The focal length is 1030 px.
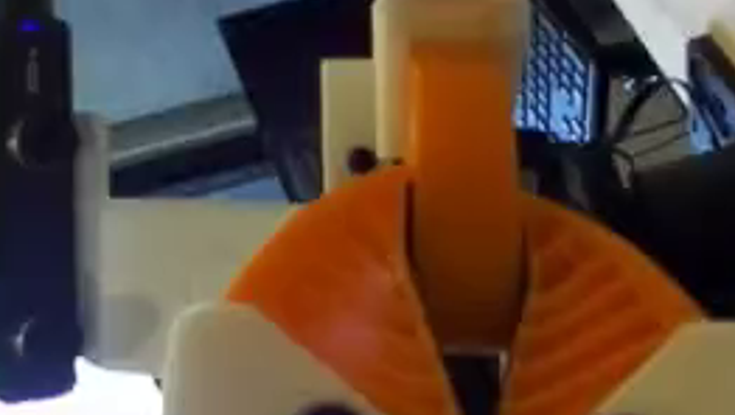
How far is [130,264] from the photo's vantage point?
1.163ft

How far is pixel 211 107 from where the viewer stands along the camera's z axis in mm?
3867

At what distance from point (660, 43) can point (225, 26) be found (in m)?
1.620

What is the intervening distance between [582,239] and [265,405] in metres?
0.061

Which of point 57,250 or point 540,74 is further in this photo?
point 540,74

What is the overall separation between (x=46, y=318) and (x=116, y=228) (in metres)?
0.036

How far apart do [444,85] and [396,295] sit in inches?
1.70

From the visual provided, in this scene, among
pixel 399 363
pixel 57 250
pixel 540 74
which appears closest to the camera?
pixel 399 363

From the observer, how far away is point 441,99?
7.44 inches

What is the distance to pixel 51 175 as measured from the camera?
1.132 feet

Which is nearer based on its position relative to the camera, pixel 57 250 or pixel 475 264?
pixel 475 264

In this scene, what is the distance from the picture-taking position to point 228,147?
3.907 metres

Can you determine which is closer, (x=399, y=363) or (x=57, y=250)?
(x=399, y=363)

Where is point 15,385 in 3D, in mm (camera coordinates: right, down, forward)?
(-115, 58, 353)

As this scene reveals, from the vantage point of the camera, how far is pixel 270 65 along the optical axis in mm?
2187

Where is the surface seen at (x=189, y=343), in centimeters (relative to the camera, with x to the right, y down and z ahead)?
(-2.6, 2.0, 15.6)

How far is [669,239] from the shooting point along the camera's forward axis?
16.73 inches

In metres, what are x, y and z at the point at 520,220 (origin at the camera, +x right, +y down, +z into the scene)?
(0.027, 0.002, 0.179)

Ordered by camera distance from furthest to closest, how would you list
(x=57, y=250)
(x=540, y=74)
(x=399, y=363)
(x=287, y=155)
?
(x=287, y=155) > (x=540, y=74) > (x=57, y=250) > (x=399, y=363)

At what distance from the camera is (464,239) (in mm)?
180

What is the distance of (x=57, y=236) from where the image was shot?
348 millimetres

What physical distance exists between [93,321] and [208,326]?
20.6 cm

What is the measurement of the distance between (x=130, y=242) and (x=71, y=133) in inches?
1.62
